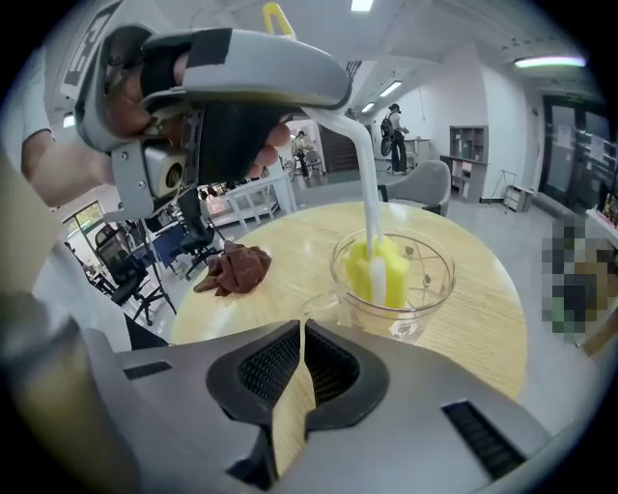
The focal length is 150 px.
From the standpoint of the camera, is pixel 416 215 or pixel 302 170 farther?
pixel 302 170

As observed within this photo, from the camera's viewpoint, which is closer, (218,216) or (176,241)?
(176,241)

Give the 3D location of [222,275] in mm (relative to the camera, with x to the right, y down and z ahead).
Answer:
(-142, 46, 226)

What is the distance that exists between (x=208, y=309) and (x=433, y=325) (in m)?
0.31

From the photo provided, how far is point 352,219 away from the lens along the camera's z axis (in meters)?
0.36

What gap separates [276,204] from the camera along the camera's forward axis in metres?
3.00

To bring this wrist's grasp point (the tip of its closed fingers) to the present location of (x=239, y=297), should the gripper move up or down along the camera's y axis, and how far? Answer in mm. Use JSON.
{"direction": "down", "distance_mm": 25}

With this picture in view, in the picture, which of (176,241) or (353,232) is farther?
(176,241)

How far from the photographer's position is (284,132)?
0.287 ft

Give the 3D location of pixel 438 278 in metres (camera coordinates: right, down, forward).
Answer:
(0.180, 0.041, 0.158)

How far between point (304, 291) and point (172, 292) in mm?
2141

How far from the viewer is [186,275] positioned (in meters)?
1.57

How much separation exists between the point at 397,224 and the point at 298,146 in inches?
178.98

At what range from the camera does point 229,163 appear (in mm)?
96

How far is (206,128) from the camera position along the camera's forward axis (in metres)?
0.07

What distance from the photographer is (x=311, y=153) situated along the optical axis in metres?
3.84

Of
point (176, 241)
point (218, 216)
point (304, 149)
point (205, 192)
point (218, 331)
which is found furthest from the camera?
point (304, 149)

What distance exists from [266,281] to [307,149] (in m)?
4.60

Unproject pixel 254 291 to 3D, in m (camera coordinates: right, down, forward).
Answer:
(-0.083, 0.069, 0.221)

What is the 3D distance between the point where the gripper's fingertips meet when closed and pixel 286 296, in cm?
9.9

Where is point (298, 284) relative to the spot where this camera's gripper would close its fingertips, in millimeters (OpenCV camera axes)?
(-5, 1, 110)

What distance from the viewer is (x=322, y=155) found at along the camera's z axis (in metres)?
3.89

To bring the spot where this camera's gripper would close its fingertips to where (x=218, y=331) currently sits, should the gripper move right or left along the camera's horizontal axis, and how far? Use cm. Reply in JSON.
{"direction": "left", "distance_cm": 11.3}

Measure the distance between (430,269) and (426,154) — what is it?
4.24 m

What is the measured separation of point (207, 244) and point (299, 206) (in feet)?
6.33

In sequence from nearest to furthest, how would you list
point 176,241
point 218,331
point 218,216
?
point 218,331 < point 176,241 < point 218,216

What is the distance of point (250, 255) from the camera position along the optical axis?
0.25m
